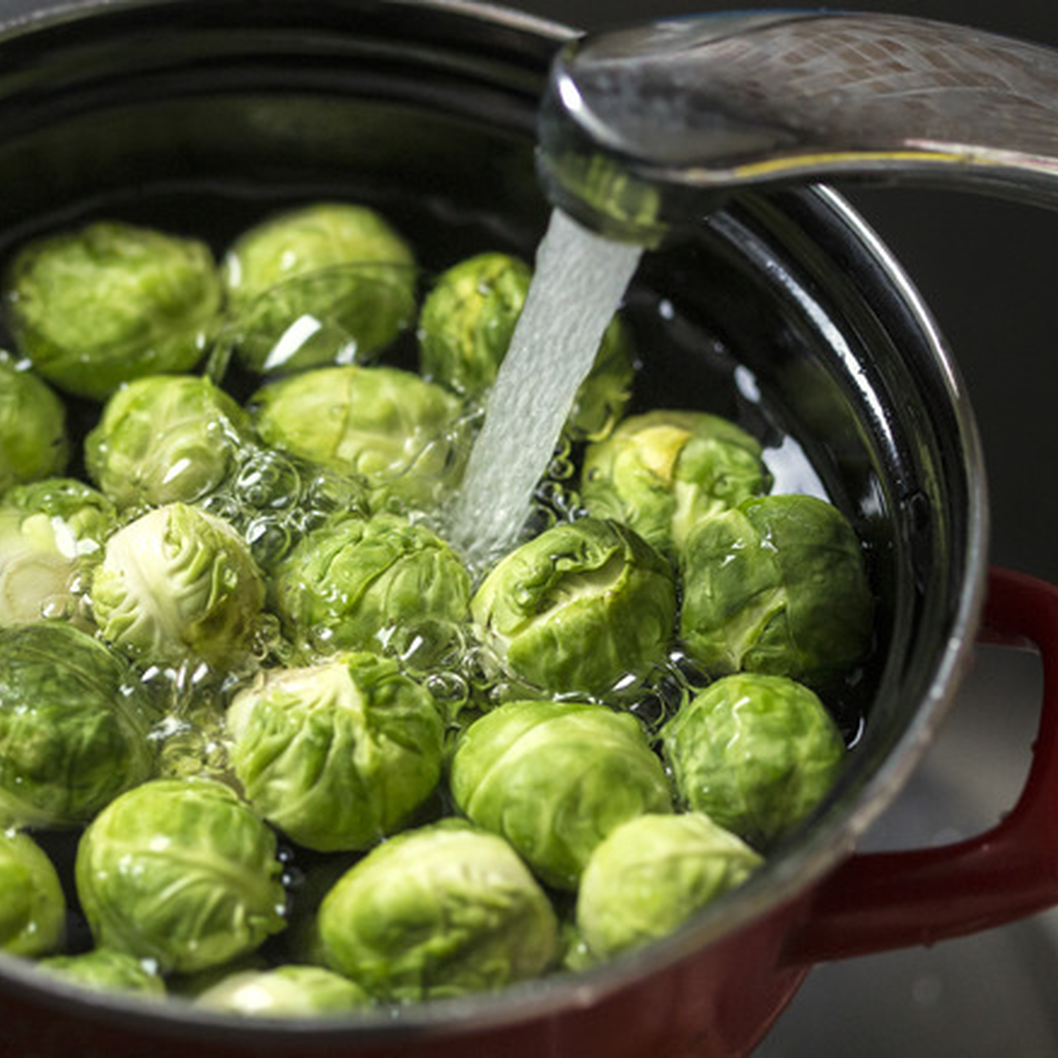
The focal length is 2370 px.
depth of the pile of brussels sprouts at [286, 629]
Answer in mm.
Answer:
404 mm from the camera.
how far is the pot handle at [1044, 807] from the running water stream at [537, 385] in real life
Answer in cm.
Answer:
I get 10.8 cm.
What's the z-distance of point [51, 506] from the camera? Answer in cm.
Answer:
Estimated at 40.8 cm.
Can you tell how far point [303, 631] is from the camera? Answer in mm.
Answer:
It's about 400 mm away.
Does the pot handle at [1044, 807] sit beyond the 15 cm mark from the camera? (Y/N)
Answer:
Y
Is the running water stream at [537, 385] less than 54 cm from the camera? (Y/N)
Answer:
Y
